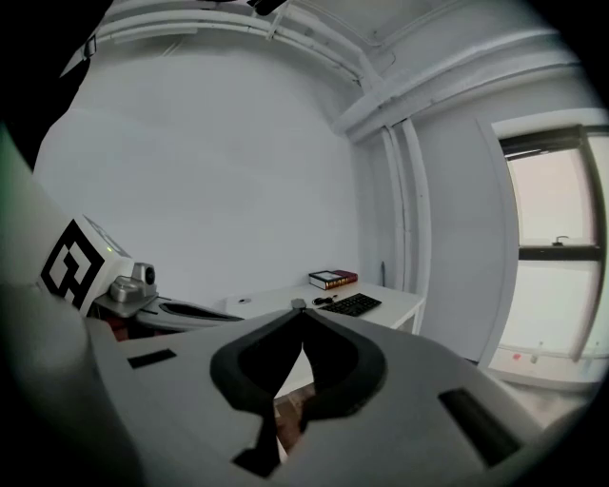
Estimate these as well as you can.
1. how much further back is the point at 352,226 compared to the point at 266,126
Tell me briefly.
Looks like 13.6 in.
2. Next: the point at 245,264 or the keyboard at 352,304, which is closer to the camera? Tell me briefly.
Closer: the keyboard at 352,304
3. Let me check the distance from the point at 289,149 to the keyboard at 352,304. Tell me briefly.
Around 38.7 in.
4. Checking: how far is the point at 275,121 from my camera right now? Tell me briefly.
Around 32.3 in.
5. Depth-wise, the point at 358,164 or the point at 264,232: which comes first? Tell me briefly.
The nearer one is the point at 264,232.
